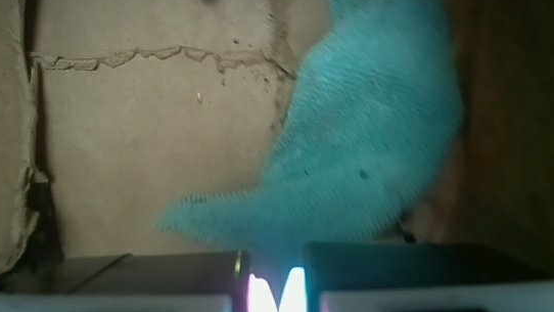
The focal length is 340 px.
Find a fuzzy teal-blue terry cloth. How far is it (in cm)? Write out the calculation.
Location: (374, 117)
Edges: (290, 105), (416, 199)
Span in the image = √((416 − 290)² + (199 − 105)²) = 157 px
Real span ≈ 6.5 cm
Distance from the camera = focal length × real span ÷ span in the image = 340 × 6.5 ÷ 157 = 14.1 cm
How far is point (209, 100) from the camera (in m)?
0.15
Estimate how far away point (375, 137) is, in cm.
13.6
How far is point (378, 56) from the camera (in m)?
0.13
